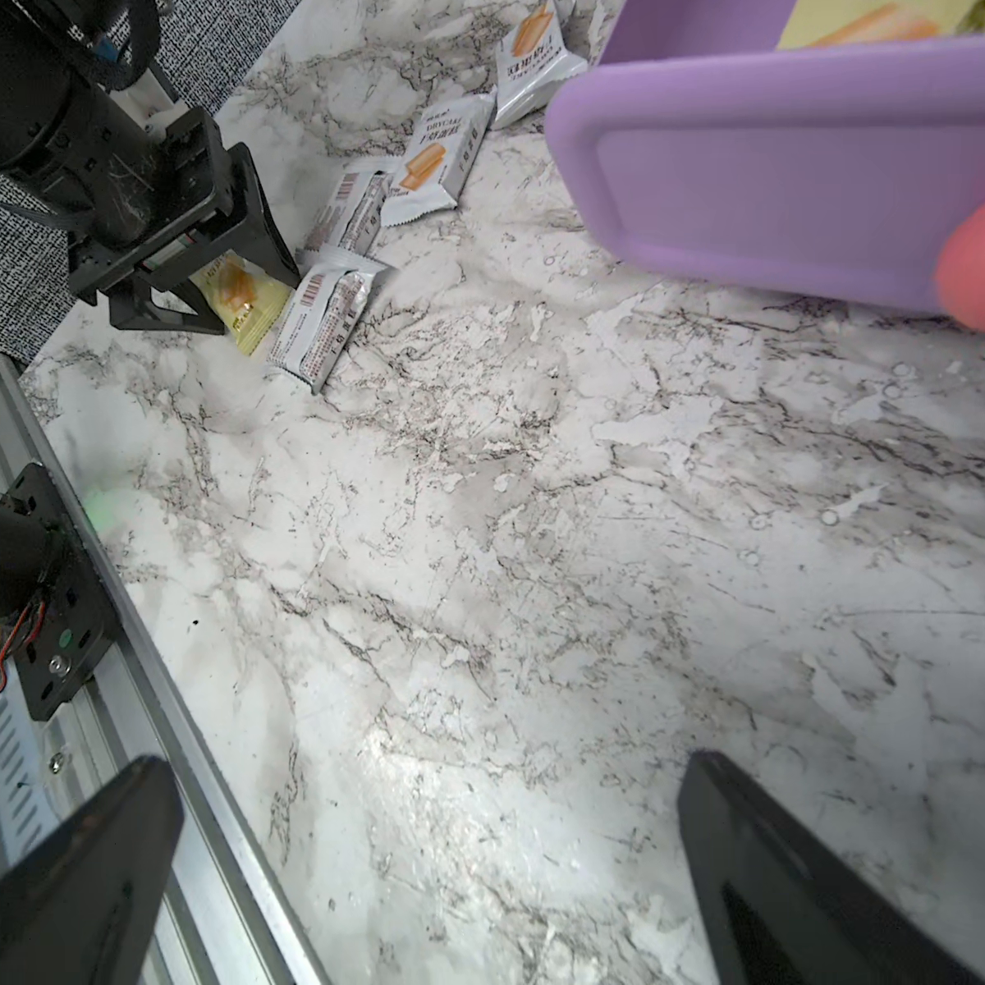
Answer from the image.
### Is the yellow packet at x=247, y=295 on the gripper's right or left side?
left

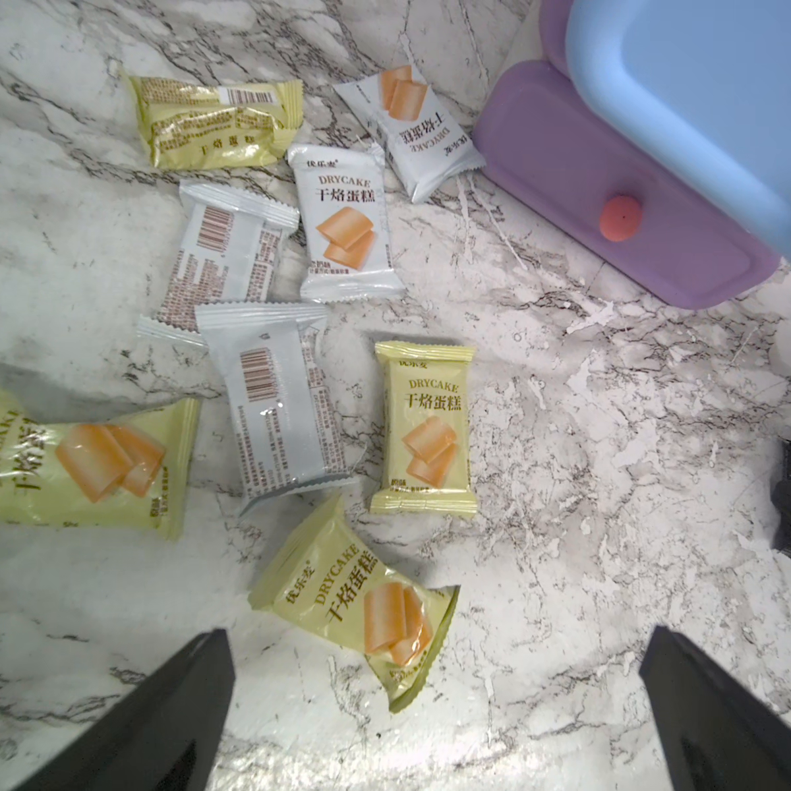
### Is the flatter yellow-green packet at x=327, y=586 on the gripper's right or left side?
left

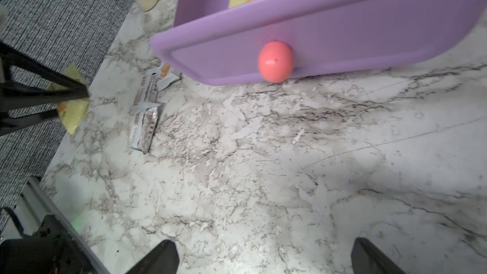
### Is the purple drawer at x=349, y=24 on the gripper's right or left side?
right

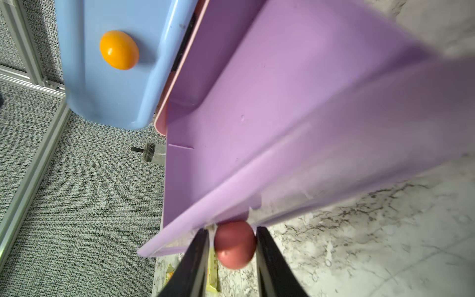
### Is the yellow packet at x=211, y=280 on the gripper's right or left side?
left

